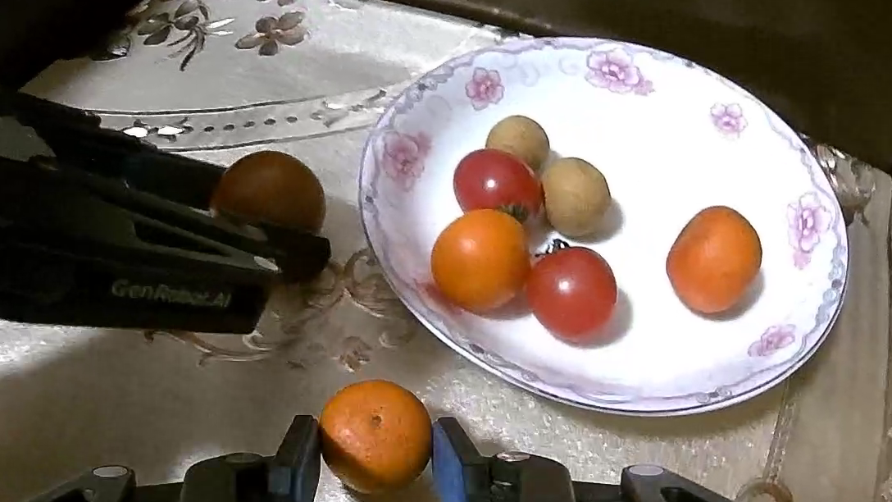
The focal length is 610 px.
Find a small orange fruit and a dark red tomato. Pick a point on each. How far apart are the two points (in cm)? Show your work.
Small orange fruit: at (480, 252), depth ≈ 18.0 cm
Dark red tomato: at (571, 285), depth ≈ 17.6 cm
Gap across the image ≈ 2.9 cm
Depth gap = 18.0 - 17.6 = 0.4 cm
Straight-line distance = √(gap across the image² + depth gap²) = √(2.9² + 0.4²) = 2.9 cm
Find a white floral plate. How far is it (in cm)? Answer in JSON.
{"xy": [680, 141], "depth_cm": 23.2}
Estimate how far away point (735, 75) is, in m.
0.24
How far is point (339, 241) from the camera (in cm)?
23.2
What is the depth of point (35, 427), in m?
0.19
